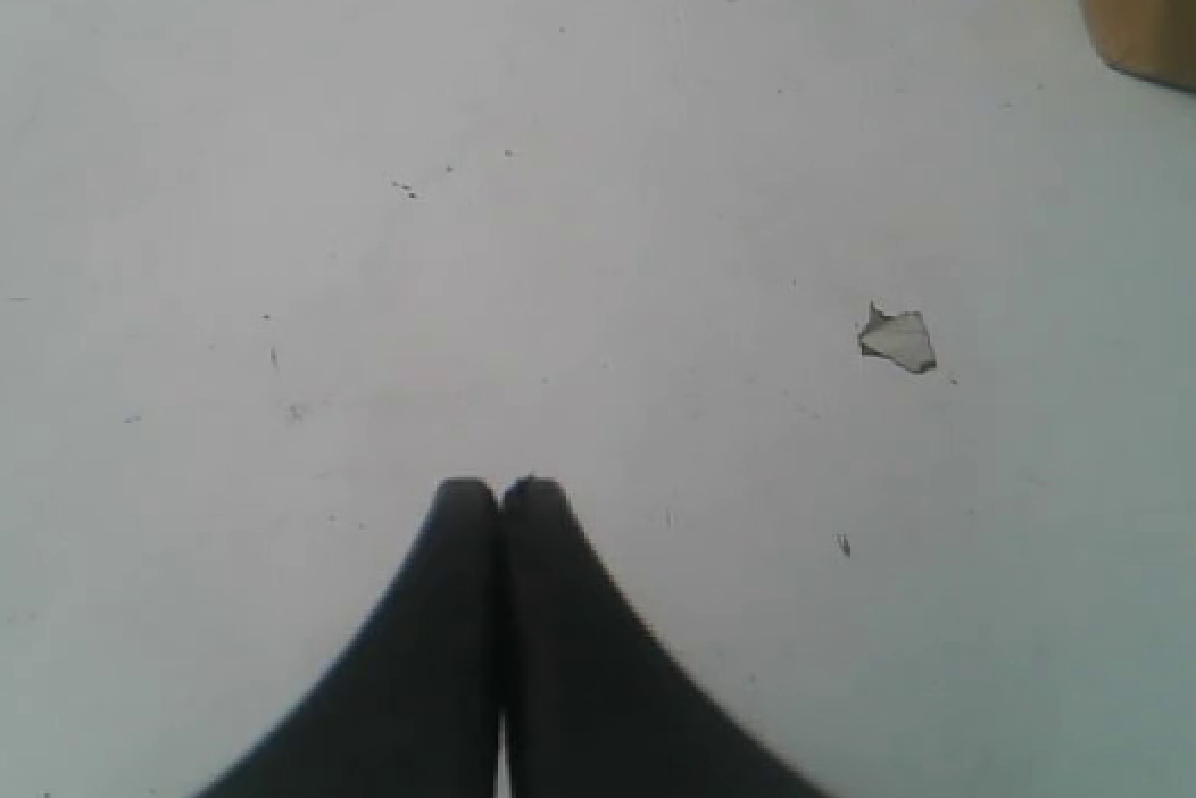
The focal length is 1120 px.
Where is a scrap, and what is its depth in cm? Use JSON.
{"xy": [897, 335], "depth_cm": 29.8}
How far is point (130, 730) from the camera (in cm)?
20.2
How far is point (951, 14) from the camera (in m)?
0.41
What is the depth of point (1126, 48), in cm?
38.7
